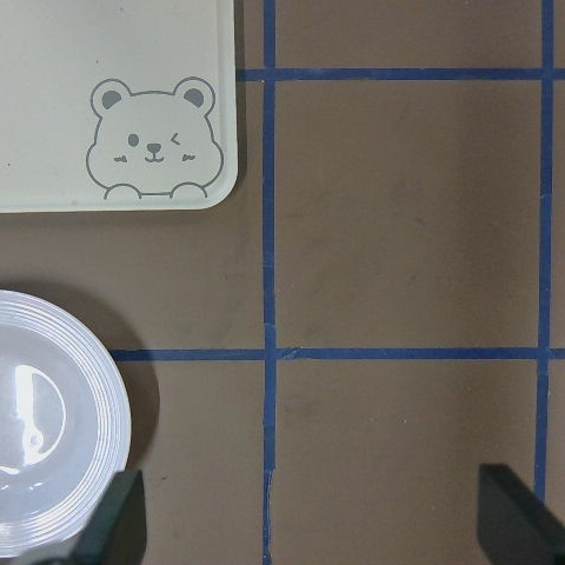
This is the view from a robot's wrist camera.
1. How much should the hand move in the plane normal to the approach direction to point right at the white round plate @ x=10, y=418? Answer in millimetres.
237 millimetres left, then 89 millimetres down
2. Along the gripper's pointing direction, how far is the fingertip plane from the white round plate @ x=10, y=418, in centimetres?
about 30.7 centimetres
